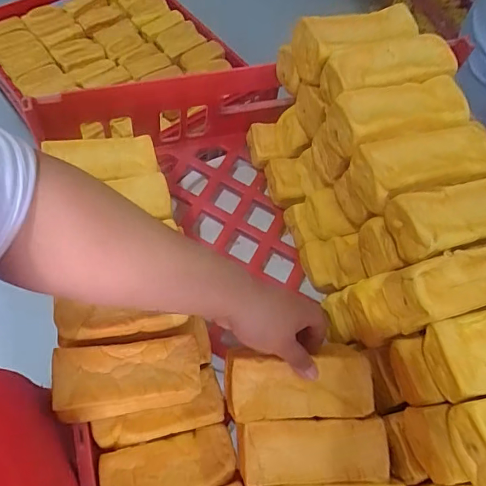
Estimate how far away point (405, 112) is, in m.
0.44
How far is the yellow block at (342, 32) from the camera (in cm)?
51.2
